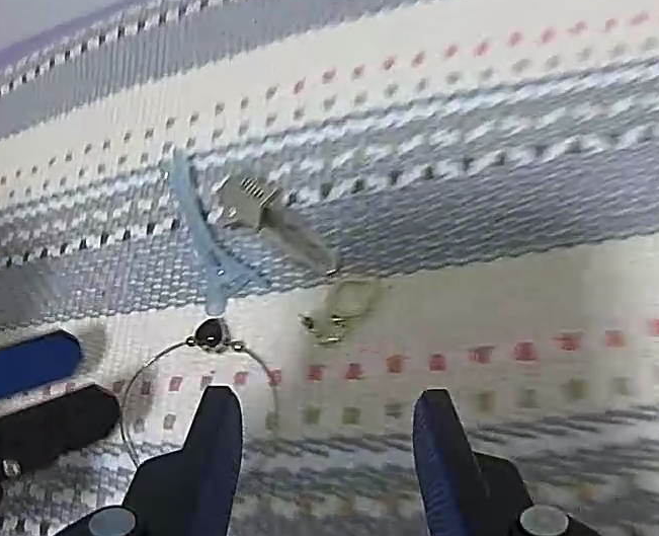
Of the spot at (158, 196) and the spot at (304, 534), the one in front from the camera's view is the spot at (304, 534).
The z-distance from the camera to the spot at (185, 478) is 3.4 inches.
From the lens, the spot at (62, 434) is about 6.5 inches away.
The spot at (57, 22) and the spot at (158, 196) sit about 9.4 inches from each other.
